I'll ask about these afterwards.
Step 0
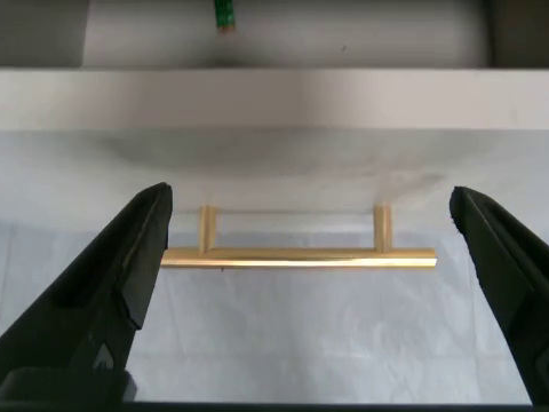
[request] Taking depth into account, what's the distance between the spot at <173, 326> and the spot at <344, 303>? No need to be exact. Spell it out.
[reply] twenty-eight centimetres
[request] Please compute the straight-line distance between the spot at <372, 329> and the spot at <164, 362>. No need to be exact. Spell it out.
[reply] thirty-four centimetres
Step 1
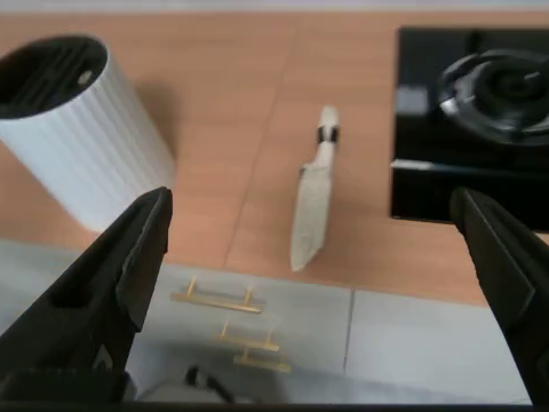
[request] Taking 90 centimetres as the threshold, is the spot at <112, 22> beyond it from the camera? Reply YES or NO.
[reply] NO
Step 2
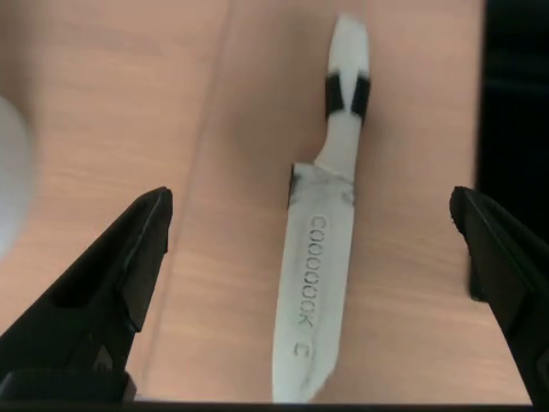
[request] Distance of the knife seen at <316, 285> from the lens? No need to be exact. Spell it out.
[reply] twenty-one centimetres
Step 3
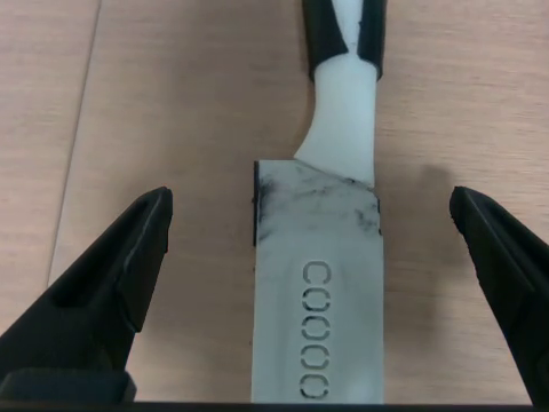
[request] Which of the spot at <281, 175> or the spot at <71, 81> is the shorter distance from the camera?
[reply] the spot at <281, 175>
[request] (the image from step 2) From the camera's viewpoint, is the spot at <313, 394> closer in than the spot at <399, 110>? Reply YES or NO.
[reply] YES
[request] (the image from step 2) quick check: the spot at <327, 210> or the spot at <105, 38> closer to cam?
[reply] the spot at <327, 210>
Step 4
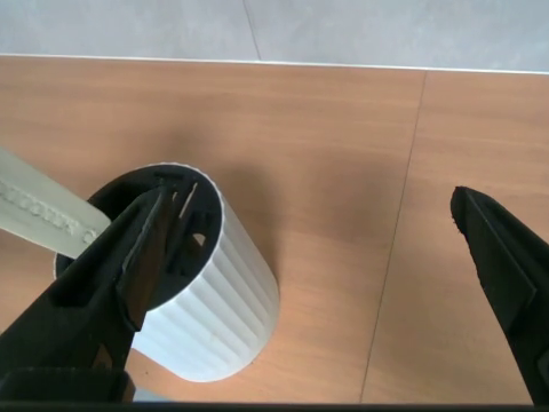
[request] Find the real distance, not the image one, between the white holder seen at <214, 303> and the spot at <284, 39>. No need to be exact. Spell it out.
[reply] fifty-three centimetres
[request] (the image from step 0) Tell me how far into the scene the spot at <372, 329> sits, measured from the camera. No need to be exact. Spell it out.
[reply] fifty-eight centimetres
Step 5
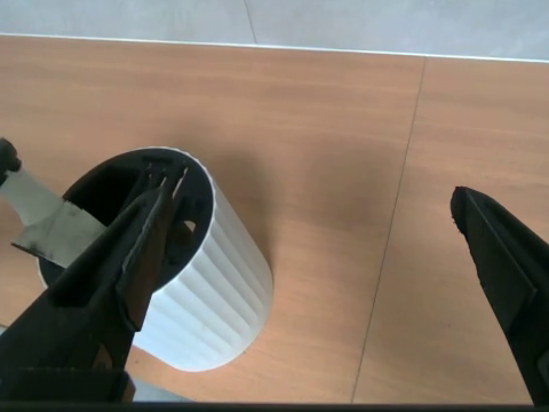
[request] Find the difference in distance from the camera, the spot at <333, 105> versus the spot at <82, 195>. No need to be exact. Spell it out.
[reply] twenty-six centimetres
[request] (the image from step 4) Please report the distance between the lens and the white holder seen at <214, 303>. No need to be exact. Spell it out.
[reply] thirty centimetres
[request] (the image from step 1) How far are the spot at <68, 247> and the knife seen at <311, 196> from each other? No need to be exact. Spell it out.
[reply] thirty-two centimetres
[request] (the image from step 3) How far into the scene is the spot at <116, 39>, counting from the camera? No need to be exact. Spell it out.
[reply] thirteen centimetres
